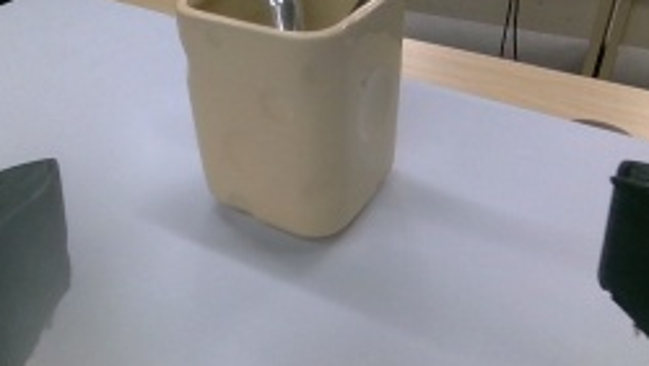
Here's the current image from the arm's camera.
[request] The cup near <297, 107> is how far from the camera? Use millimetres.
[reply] about 220 millimetres
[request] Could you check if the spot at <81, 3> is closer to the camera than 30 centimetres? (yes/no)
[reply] no
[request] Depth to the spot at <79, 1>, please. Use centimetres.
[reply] about 53.7 centimetres
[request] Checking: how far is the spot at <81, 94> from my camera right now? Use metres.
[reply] about 0.390 metres
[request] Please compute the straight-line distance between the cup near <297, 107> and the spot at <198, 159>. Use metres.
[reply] about 0.125 metres
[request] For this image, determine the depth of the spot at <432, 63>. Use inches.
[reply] about 17.9 inches
